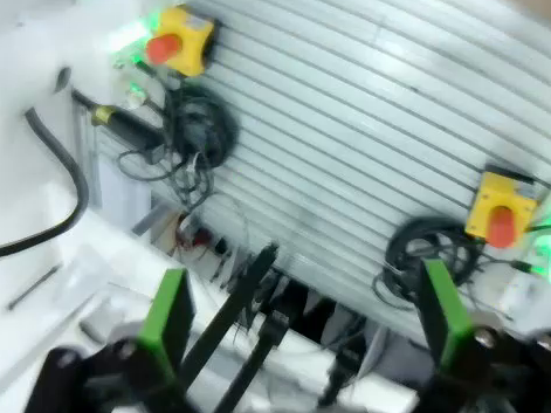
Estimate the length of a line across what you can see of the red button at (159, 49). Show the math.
Real size ≈ 5.1 cm
Endpoints: (147, 56), (181, 39)
Size in the image = √((181 − 147)² + (56 − 39)²) = 38 px
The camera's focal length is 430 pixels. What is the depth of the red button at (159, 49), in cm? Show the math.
Depth = focal length × real size / size in the image = 430 × 5.1 / 38 = 57.7 cm
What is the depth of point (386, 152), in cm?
58.0
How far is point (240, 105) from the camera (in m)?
0.65
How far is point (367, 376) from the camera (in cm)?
68.6
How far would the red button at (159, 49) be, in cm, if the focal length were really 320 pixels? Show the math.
Depth = focal length × real size / size in the image = 320 × 5.1 / 38 = 42.9 cm
